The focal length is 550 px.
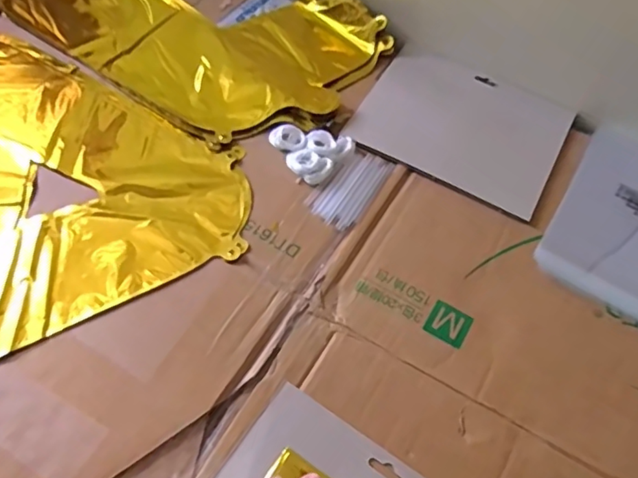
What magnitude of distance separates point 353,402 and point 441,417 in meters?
0.07

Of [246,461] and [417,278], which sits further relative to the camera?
[417,278]

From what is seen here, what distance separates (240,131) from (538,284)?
310 millimetres

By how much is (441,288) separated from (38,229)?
0.35m

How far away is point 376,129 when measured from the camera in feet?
1.86

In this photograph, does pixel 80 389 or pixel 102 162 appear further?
pixel 102 162

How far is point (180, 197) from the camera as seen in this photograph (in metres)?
0.50

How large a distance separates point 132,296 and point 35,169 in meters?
0.17

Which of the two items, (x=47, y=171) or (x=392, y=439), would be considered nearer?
(x=392, y=439)

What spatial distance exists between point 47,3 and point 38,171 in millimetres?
251

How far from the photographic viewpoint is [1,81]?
0.56 metres

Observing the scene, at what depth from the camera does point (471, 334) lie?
45.5 cm

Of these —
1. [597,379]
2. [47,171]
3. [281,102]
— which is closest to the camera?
[597,379]

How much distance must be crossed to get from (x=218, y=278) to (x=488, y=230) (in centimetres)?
24.9

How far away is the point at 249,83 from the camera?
57.9 centimetres

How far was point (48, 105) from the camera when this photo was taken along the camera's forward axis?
540 mm

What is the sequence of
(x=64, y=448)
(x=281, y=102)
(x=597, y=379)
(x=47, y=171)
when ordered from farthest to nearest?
(x=281, y=102), (x=47, y=171), (x=597, y=379), (x=64, y=448)

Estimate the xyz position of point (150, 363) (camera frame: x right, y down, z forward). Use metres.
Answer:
(-0.131, 0.097, 0.415)

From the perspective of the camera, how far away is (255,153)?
1.765ft

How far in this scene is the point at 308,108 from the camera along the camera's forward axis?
1.853 feet

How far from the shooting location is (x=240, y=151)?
21.16 inches

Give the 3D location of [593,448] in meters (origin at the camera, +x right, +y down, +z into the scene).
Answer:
(0.203, 0.157, 0.410)

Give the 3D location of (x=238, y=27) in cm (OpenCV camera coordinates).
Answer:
(-9.2, -23.8, 64.2)
